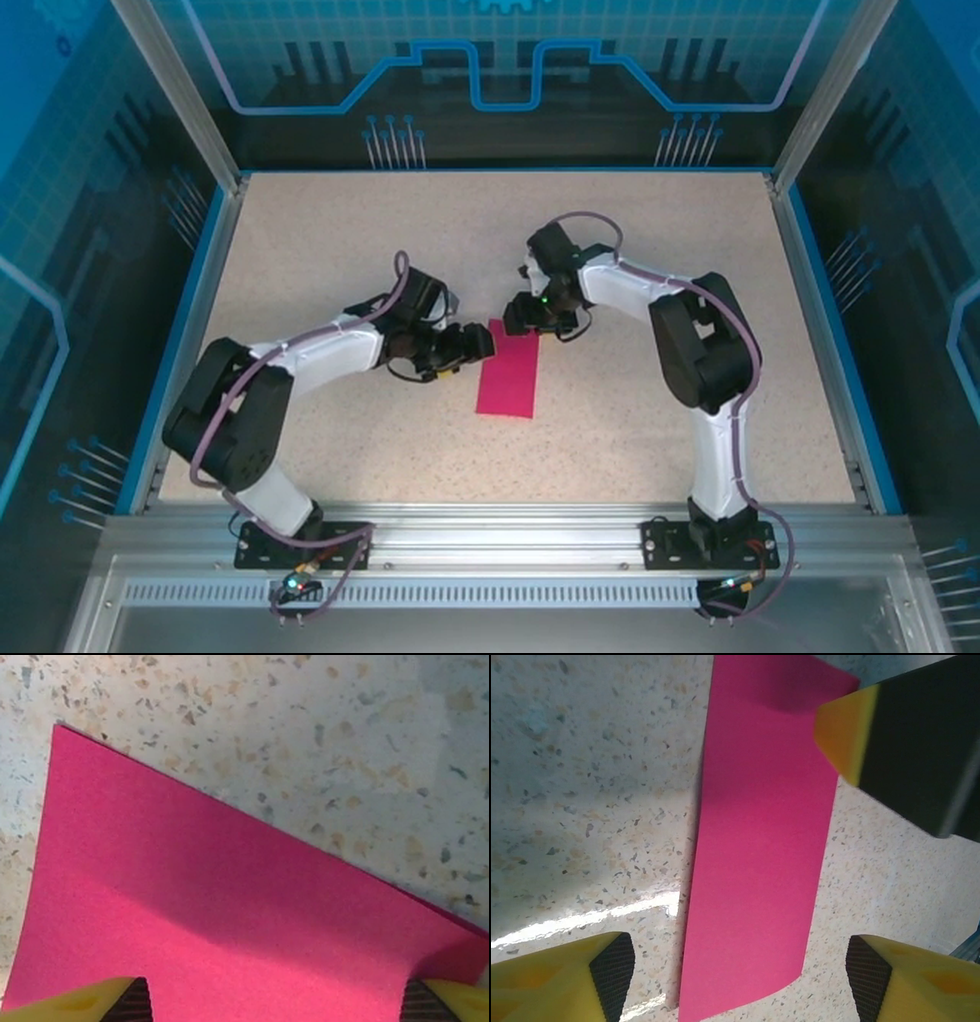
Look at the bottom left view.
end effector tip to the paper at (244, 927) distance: 1.6 centimeters
